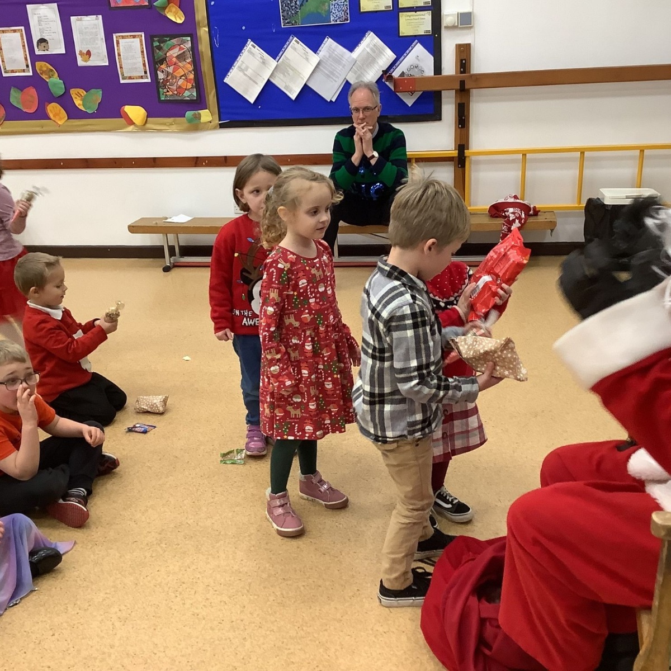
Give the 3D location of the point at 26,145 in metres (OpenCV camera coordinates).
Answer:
(-2.31, -1.42, 4.86)

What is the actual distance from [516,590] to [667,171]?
3726mm

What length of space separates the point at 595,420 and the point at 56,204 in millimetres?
4198

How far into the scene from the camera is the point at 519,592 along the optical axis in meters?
1.29

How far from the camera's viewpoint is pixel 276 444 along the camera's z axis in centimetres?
199

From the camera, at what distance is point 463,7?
13.2 feet

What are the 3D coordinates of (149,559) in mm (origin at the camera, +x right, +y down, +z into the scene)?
(-555, 668, 1945)

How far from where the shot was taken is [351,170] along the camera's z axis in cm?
394

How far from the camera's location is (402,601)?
172cm

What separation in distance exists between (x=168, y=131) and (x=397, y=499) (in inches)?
141

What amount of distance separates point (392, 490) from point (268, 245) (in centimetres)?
93

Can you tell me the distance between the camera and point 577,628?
3.94ft

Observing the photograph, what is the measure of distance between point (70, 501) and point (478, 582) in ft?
4.30

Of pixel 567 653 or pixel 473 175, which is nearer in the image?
pixel 567 653

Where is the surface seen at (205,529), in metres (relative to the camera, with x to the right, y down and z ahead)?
(-0.41, 0.62, 2.06)

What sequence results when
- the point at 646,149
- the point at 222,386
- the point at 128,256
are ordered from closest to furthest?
the point at 222,386 < the point at 646,149 < the point at 128,256

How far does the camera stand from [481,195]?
443 centimetres

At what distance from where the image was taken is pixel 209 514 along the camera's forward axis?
214cm

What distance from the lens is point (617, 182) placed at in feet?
14.0

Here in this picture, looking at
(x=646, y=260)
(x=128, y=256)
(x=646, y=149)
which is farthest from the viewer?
(x=128, y=256)

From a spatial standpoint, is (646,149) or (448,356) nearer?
(448,356)

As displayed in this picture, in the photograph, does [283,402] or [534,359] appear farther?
[534,359]

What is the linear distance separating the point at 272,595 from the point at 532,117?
3.50m
